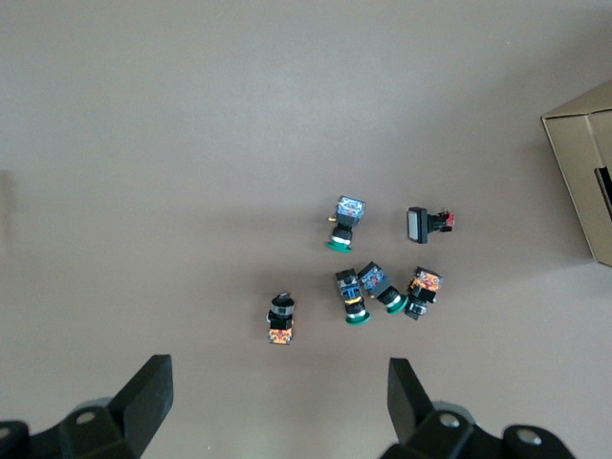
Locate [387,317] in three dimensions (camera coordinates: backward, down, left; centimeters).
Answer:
(-58.8, 13.8, -12.6)

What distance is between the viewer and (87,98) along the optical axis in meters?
0.513

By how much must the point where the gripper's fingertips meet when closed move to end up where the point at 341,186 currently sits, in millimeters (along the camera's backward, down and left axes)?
(-381, -124, -60)

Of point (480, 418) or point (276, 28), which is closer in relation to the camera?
point (276, 28)

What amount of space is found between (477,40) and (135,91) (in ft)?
1.576

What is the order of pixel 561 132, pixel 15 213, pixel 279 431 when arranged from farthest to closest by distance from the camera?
pixel 279 431
pixel 15 213
pixel 561 132

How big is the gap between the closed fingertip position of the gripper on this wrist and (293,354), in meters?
0.457

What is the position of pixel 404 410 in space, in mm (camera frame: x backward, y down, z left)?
(-125, 61, -32)

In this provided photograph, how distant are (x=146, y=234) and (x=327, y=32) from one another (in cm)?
38.9

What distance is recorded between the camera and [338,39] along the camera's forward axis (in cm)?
50.4

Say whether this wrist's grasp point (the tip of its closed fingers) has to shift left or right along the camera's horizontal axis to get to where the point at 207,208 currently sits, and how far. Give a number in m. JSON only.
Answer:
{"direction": "left", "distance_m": 0.139}

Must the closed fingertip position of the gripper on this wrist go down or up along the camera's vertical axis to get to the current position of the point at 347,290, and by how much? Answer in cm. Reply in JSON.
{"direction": "down", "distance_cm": 2.7}

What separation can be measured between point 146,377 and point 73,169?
0.514 meters

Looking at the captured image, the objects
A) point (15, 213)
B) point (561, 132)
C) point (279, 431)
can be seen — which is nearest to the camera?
point (561, 132)

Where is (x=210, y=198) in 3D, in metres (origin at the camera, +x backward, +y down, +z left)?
(-0.545, -0.048, 0.144)

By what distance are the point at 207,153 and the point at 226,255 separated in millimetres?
154

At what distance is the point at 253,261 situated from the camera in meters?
0.565

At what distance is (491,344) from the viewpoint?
23.65 inches

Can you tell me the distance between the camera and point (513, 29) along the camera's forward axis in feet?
1.658

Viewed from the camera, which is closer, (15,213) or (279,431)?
(15,213)

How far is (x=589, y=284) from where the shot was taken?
582 mm

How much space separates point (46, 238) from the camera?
0.553 m

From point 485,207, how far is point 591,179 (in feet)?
0.437

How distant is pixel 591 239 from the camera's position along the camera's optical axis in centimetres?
55.4

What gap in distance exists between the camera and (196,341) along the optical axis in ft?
1.939

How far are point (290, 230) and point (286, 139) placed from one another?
13.4 cm

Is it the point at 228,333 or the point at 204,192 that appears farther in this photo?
the point at 228,333
